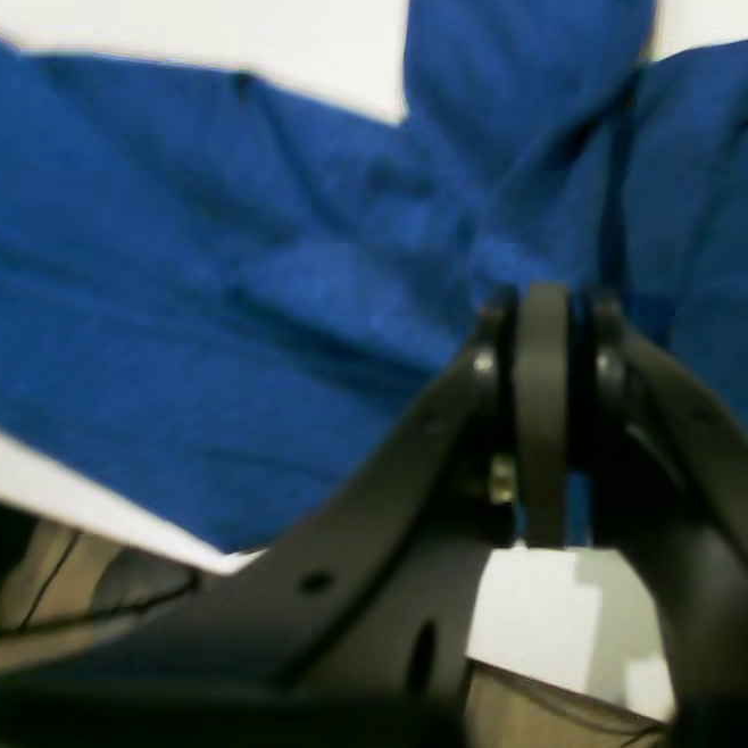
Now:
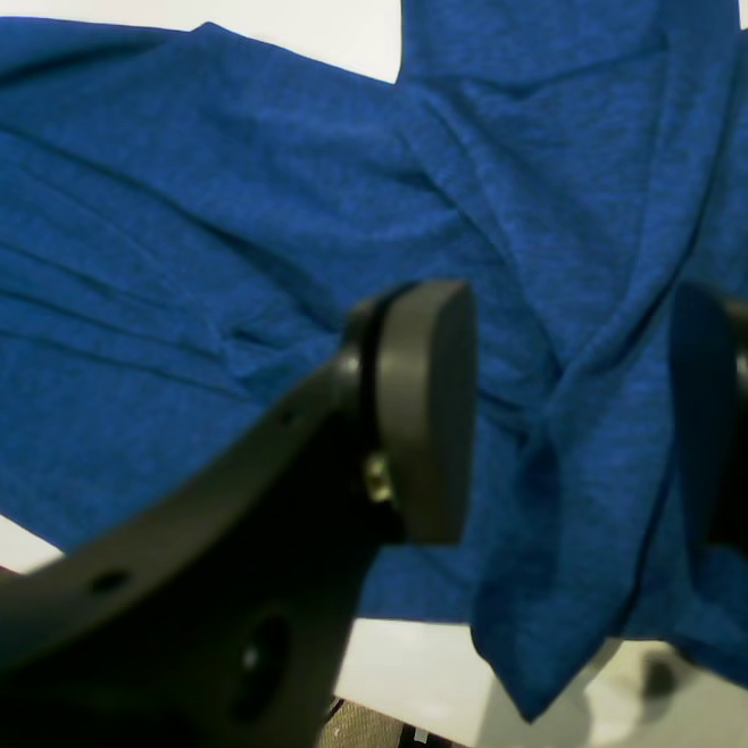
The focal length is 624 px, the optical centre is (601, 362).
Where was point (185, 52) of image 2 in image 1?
[235, 95]
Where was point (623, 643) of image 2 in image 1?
[593, 567]
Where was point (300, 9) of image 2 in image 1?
[331, 54]
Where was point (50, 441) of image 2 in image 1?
[116, 412]
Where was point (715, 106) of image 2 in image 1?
[664, 117]
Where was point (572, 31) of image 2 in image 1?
[551, 63]
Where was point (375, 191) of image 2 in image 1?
[390, 197]
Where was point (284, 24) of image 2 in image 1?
[317, 66]
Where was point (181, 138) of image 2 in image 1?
[231, 160]
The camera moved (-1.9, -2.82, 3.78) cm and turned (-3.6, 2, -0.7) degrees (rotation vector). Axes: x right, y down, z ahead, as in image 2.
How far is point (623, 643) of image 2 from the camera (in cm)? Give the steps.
Match in image 1: (593, 567)
Lens distortion: small
With the camera's turn undone = (593, 567) rotated by (3.6, -2, 0.7) degrees = (569, 524)
Disparity in y = 524 - 643 = -119 px
Pixels from centre = 524 - 362 = 162 px
Depth = (focal length * move down - pixels from centre * move ahead) / disparity = (624 * (-2.82) - 162 * 3.78) / (-119) = (-1759.68 - 612.36) / (-119) = -2372.04 / (-119) = 19.9 cm
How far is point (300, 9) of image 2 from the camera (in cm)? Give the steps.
Match in image 1: (331, 54)
Lens distortion: small
With the camera's turn undone = (331, 54) rotated by (3.6, -2, 0.7) degrees = (299, -6)
Disparity in y = -6 - 9 = -15 px
Pixels from centre = -6 - 362 = -368 px
Depth = (focal length * move down - pixels from centre * move ahead) / disparity = (624 * (-2.82) - (-368) * 3.78) / (-15) = (-1759.68 - (-1391.04)) / (-15) = -368.64 / (-15) = 24.6 cm
